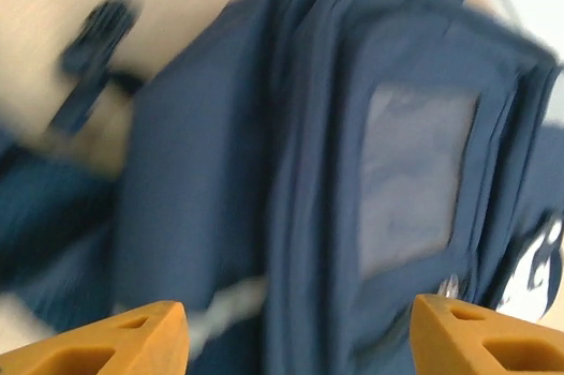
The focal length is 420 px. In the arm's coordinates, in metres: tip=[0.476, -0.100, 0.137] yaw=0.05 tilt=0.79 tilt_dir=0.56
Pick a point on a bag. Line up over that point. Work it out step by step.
Bag: pixel (356, 141)
Where the gripper would land: (176, 252)
Offset right in the image ≈ 0.069 m
Offset up in the image ≈ 0.036 m
Image right, in the arm's axes = (cos(yaw), sin(yaw)) = (cos(0.05), sin(0.05)) = (0.999, 0.050)
Image up, in the arm's axes = (-sin(yaw), cos(yaw)) = (-0.050, 0.999)
Move = offset right · image right + offset up · image up = 0.069 · (0.999, 0.050) + 0.036 · (-0.050, 0.999) = (0.067, 0.039) m
Target = tip + move = (0.476, -0.100) + (0.067, 0.039) = (0.543, -0.061) m
Distance to move = √(0.067² + 0.039²) = 0.078 m
Lined up before moving (within 0.02 m)? 0.078 ≥ 0.02, so no
